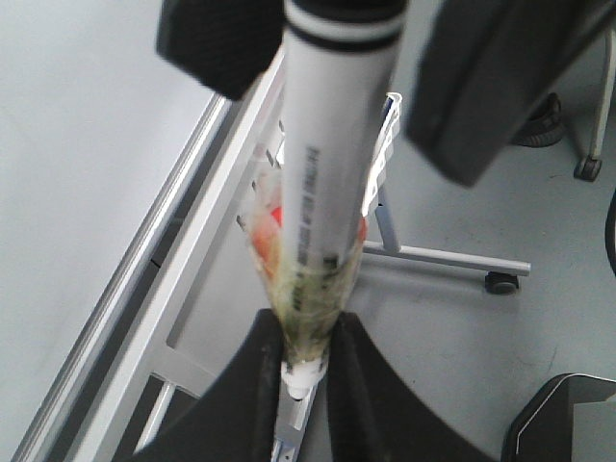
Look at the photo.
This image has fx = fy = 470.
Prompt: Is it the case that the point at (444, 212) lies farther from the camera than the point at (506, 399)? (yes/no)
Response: Yes

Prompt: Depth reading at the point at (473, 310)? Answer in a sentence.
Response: Its depth is about 107 centimeters.

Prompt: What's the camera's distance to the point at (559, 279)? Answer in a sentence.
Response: That's 107 centimeters.

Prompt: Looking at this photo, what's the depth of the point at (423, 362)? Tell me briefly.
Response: 103 centimeters from the camera.

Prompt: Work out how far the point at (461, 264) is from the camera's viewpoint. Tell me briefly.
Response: Roughly 109 centimeters from the viewpoint.

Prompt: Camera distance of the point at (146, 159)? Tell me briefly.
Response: 31 centimeters or so.

